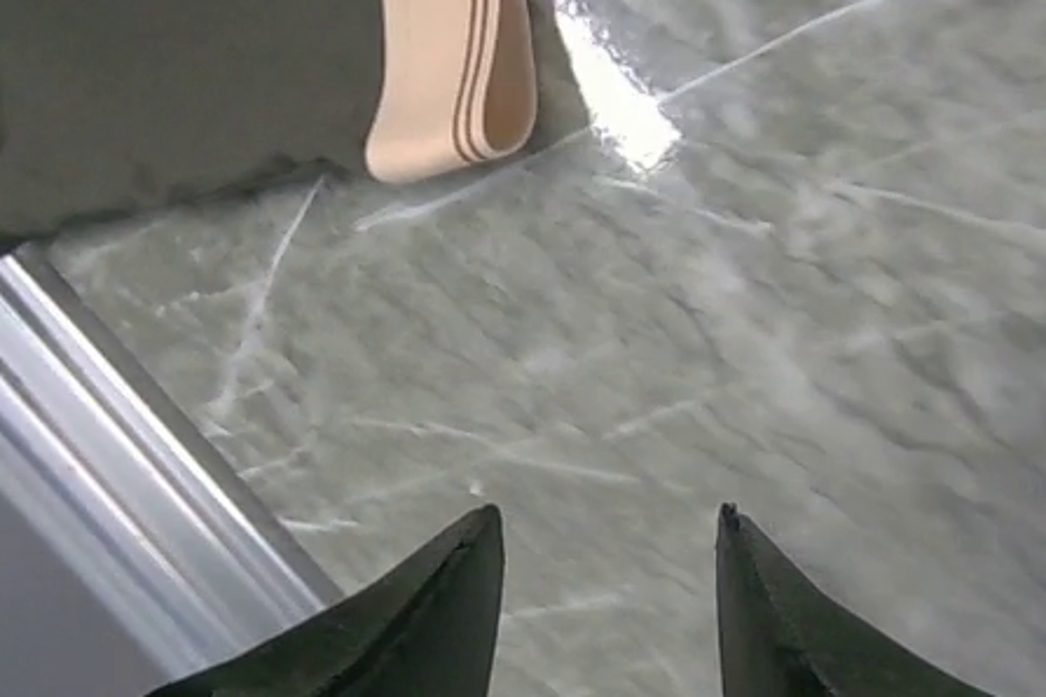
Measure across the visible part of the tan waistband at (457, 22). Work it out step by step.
Real size ≈ 3.7 cm
Edge pixels: (384, 22), (527, 22)
Size in pixels = 527 - 384 = 143 px
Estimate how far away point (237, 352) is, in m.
0.296
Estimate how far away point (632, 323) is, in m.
0.246
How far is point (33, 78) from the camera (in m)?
0.284
